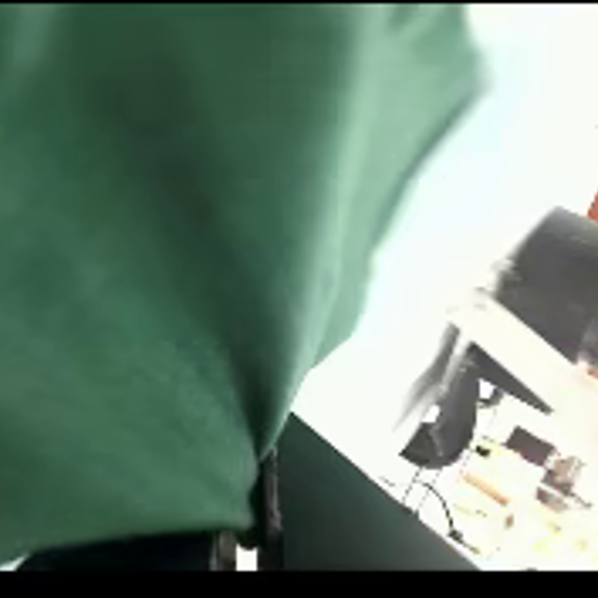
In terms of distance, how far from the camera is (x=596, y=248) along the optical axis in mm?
556

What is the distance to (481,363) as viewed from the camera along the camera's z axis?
616 millimetres

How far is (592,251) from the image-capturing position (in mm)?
554

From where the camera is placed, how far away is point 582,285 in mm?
553

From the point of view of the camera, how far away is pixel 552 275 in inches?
22.09

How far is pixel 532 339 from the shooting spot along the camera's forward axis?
544mm

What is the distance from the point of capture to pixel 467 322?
54.5cm
